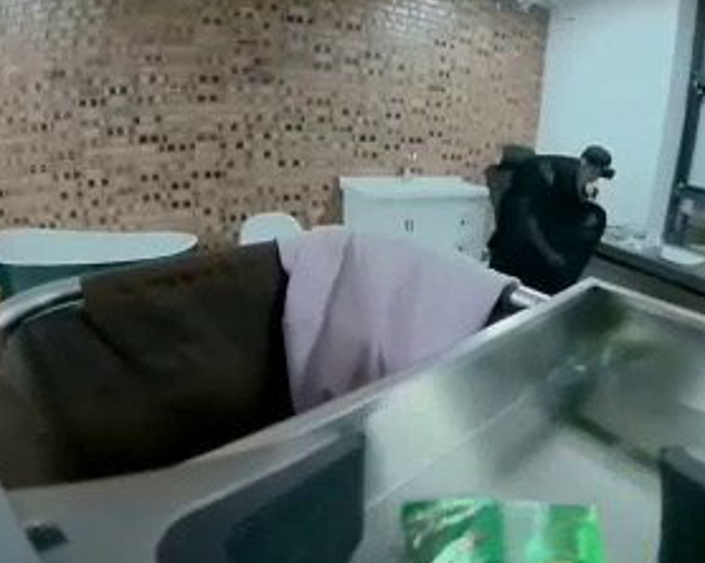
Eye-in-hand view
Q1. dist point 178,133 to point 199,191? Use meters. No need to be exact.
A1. 0.4 m

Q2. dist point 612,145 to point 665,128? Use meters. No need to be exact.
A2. 0.4 m

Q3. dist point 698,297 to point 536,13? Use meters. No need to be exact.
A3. 2.9 m

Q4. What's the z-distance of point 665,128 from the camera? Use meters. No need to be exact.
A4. 1.8 m

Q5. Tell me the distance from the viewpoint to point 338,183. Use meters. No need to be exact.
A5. 2.9 m

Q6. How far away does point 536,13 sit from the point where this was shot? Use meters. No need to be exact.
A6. 2.6 m

